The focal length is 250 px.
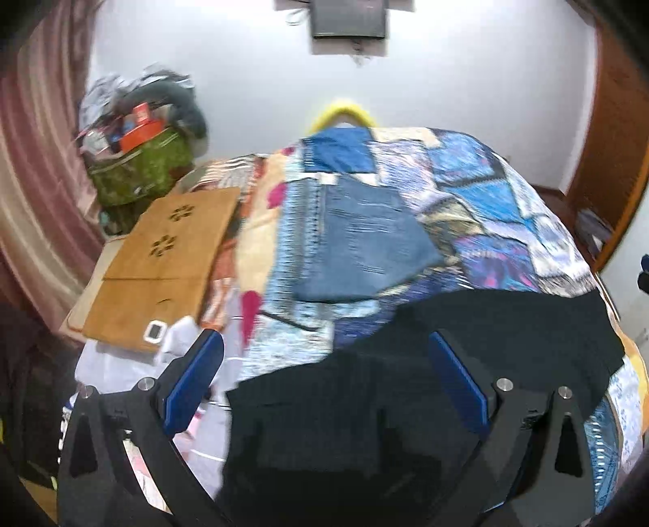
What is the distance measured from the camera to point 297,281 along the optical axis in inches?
16.38

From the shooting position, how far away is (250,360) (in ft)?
1.060

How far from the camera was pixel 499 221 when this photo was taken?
396 millimetres

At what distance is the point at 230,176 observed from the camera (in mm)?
821

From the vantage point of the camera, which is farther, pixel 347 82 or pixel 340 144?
pixel 347 82

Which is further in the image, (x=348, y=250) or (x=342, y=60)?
(x=342, y=60)

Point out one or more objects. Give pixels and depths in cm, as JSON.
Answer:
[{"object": "patchwork quilt", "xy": [486, 194], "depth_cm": 56.7}, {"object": "brown board", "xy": [162, 259], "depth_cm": 49.3}, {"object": "green bag", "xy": [138, 170], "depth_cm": 100.6}]

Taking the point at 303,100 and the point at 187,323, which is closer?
the point at 187,323

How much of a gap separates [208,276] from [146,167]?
1.037 metres

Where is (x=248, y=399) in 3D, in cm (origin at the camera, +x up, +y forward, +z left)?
(-15.8, 24.5, 8.9)

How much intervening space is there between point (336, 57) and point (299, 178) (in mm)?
1043

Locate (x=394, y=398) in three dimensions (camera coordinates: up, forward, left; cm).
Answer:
(-13.0, 20.5, -6.5)

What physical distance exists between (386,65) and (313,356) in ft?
4.981

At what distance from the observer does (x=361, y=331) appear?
0.326m

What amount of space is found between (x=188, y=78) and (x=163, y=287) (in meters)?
1.425

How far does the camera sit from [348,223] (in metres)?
0.515

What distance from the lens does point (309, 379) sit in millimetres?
251

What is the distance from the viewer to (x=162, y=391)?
0.203 feet
